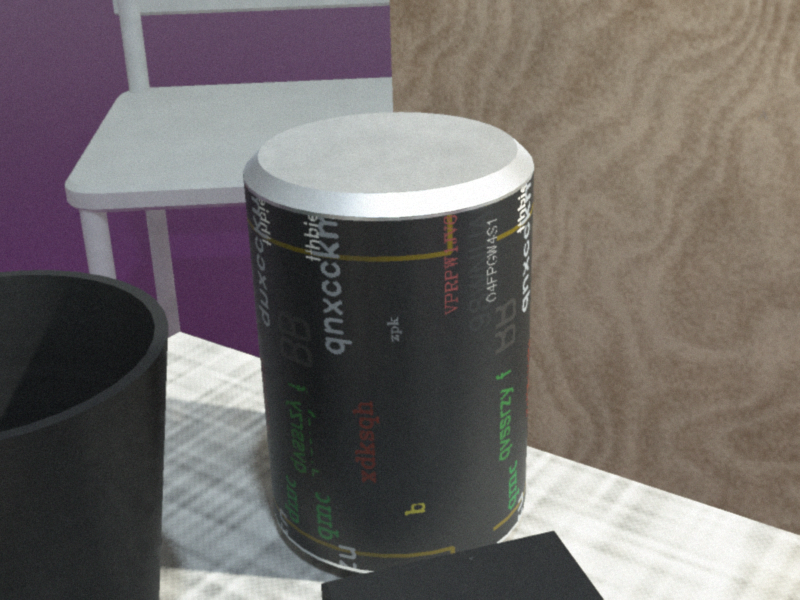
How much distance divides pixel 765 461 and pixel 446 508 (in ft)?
0.861

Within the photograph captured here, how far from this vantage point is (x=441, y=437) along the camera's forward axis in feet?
0.920

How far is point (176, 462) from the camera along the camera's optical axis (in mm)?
355

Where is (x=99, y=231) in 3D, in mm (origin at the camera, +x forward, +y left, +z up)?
(1223, 329, 75)

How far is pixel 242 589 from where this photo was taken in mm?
300

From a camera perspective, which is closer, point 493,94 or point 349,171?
point 349,171

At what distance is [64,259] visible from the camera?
2.195 meters

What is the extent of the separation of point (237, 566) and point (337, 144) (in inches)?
4.68

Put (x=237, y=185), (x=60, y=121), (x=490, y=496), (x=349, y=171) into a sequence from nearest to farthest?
(x=349, y=171) → (x=490, y=496) → (x=237, y=185) → (x=60, y=121)

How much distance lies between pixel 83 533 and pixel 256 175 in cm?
9.4

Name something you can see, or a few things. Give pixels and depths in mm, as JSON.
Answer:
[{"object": "can", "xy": [393, 333], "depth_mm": 266}]

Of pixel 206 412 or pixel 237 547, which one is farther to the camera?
pixel 206 412

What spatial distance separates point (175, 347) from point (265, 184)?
0.567ft

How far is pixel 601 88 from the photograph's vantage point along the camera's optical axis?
1.575 ft

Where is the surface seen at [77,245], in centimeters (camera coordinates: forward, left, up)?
(225.8, 65.1, 11.0)

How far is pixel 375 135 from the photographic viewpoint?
0.967 ft

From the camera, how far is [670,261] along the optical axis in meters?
0.493

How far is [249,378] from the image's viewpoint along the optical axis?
1.322 feet
